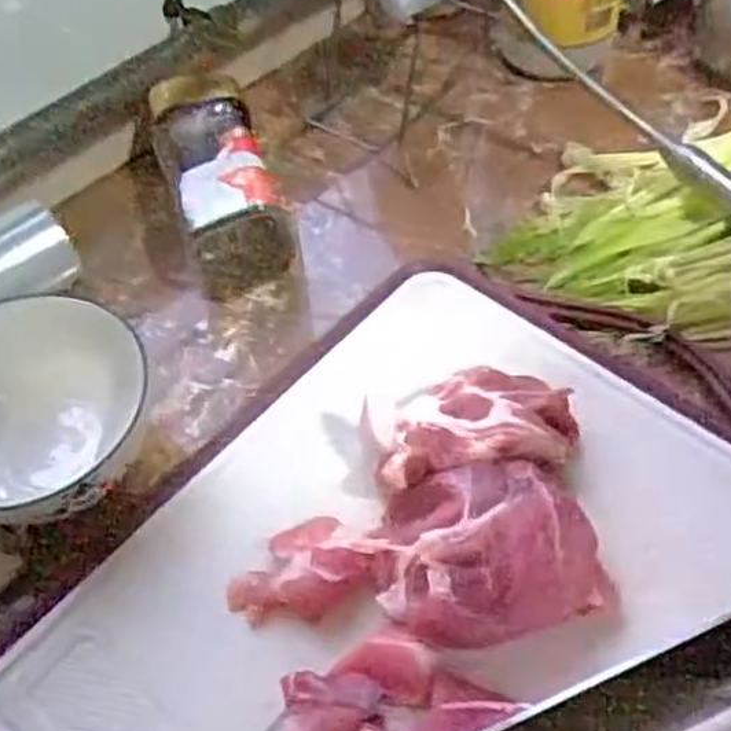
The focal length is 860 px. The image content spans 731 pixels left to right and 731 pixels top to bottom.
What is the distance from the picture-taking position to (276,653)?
1.311ft

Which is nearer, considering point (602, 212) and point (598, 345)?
point (598, 345)

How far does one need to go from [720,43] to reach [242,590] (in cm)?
53.2

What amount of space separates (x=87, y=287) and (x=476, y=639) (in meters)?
0.327

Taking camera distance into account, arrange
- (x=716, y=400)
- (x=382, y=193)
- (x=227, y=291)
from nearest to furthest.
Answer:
(x=716, y=400) → (x=227, y=291) → (x=382, y=193)

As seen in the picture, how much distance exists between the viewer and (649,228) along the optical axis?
21.57 inches

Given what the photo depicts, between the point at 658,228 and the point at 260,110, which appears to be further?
the point at 260,110

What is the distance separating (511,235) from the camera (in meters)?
0.573

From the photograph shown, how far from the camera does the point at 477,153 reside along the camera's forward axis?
24.79 inches

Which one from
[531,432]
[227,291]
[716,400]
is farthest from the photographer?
[227,291]

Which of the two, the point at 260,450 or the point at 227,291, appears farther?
the point at 227,291

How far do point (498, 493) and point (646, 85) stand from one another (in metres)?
0.408

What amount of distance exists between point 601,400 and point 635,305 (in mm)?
72

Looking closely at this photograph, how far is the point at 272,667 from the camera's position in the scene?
39.6 cm

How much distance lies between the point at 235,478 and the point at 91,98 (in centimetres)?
25.4

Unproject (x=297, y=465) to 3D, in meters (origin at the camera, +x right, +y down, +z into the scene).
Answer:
(-0.036, 0.053, 0.460)

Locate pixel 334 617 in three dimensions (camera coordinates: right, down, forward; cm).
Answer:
(-1.4, 11.7, 40.0)

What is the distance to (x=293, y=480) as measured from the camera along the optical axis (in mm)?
455

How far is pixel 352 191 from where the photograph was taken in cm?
60.0

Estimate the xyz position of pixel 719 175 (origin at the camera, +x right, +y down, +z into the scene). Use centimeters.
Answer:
(21.5, -11.6, 52.5)

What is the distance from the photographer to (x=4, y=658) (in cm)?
40.4

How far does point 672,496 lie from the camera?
44.5 centimetres

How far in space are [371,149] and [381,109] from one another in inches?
1.83
